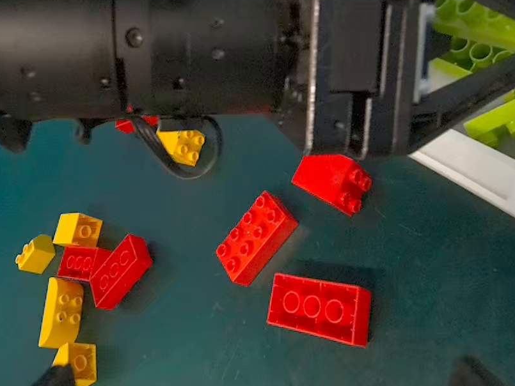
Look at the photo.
(1) Compute the real length of one of the legos. In centimeters, please. Format: JSON
Solution: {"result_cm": 6.8}
(2) Along the viewing direction, how far away is the legos (centimeters)? Format: JSON
Solution: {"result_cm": 28.6}
